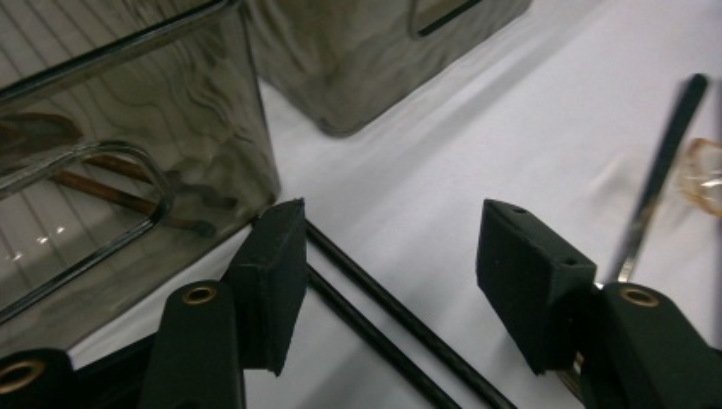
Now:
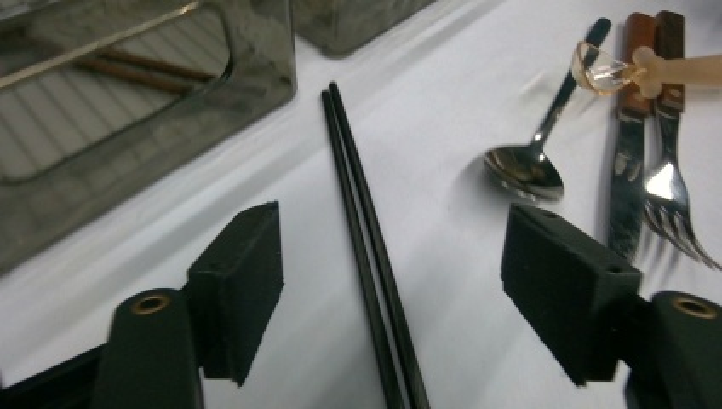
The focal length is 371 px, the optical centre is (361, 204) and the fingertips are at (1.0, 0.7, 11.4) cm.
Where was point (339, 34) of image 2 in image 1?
[342, 112]
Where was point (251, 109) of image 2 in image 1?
[213, 233]
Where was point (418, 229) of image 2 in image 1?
out of view
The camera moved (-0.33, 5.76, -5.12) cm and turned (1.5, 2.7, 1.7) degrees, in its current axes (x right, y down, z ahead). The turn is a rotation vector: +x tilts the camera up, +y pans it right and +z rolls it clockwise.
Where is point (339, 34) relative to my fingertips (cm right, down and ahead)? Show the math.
In image 1: (342, 112)
Lens distortion: small
Corrected for the turn = (342, 112) rotated by (-1.5, -2.7, -1.7) degrees = (322, 123)
Parallax in y = 123 - 34 = 89 px
Pixels from centre = 123 - 204 = -81 px
Depth = (focal length * move down - pixels from centre * move ahead) / parallax = (371 * 5.76 - (-81) * (-5.12)) / 89 = (2136.96 - 414.72) / 89 = 1722.24 / 89 = 19.4 cm
Right of the camera = (x - centre x) * depth / focal length = (339 - 361) * 19.4 / 371 = -1.2 cm
Down from the camera = (y - centre y) * depth / focal length = (34 - 204) * 19.4 / 371 = -8.9 cm
From the fingertips = (right, down, depth) - fingertips = (-1.2, -8.9, 19.4) - (1.0, 0.7, 11.4) = (-2.2, -9.6, 8.0) cm
Is that point where the fingertips would close? no
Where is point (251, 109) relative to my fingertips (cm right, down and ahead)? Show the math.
In image 1: (213, 233)
Lens distortion: small
Corrected for the turn = (213, 233) rotated by (-1.5, -2.7, -1.7) degrees = (193, 248)
Parallax in y = 248 - 109 = 139 px
Pixels from centre = 248 - 204 = 44 px
Depth = (focal length * move down - pixels from centre * move ahead) / parallax = (371 * 5.76 - 44 * (-5.12)) / 139 = (2136.96 - (-225.28)) / 139 = 2362.24 / 139 = 17.0 cm
Right of the camera = (x - centre x) * depth / focal length = (251 - 361) * 17.0 / 371 = -5.0 cm
Down from the camera = (y - centre y) * depth / focal length = (109 - 204) * 17.0 / 371 = -4.4 cm
From the fingertips = (right, down, depth) - fingertips = (-5.0, -4.4, 17.0) - (1.0, 0.7, 11.4) = (-6.0, -5.1, 5.6) cm
Is that point where the fingertips would close? no
